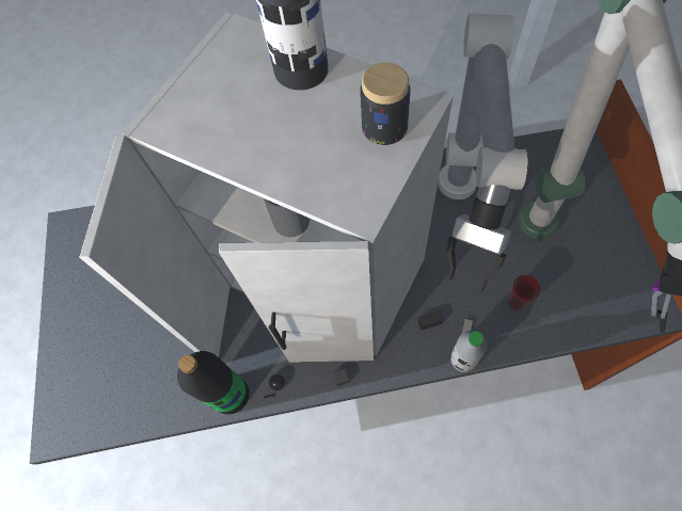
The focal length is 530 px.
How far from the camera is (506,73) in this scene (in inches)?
40.86

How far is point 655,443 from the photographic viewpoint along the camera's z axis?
1.825 meters

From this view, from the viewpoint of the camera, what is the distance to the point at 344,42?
2764 millimetres

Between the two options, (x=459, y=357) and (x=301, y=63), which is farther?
(x=459, y=357)

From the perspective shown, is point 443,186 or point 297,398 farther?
point 443,186

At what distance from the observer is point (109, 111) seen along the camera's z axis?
2.651 meters

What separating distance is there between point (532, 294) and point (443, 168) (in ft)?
1.429

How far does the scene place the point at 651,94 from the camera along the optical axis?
30.70 inches

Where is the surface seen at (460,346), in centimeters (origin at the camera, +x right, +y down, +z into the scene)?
(26.3, 20.0, 114.0)

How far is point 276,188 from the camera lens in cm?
77.0

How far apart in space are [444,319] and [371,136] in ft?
2.177

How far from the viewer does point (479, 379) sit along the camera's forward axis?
1.972 metres

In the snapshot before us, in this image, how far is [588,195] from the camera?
142.8 centimetres

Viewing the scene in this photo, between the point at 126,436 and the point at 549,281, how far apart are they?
3.564 feet

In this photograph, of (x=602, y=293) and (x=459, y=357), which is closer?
(x=459, y=357)

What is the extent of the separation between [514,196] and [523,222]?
0.346ft

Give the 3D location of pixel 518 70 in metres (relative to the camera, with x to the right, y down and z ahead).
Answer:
(0.848, -0.884, 2.463)
